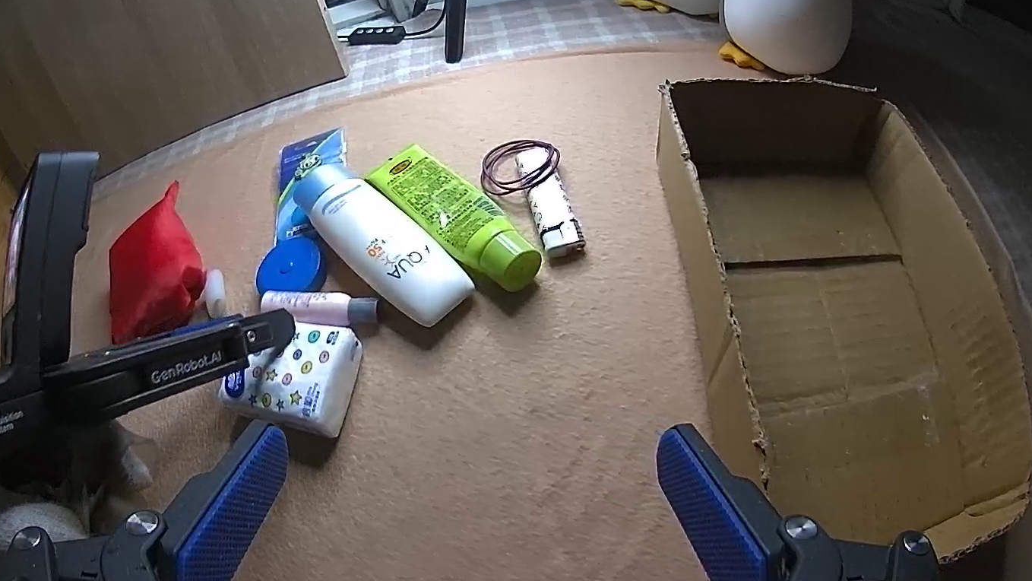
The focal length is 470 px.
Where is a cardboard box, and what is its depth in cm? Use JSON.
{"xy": [857, 344], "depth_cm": 18.9}
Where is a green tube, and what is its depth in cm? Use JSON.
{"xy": [448, 207], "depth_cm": 28.5}
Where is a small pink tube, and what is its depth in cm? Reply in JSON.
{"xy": [321, 309], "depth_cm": 25.9}
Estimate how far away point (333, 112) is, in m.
0.394
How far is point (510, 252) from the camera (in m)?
0.239
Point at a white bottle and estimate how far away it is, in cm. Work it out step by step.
Location: (389, 251)
Opposite edges: (354, 270), (405, 215)
Span in the image = √((405 - 354)² + (270 - 215)²) = 75 px
Physical span ≈ 4.4 cm
Depth = focal length · physical span / span in the image = 470 · 4.4 / 75 = 27.6 cm
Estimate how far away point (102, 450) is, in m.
0.139
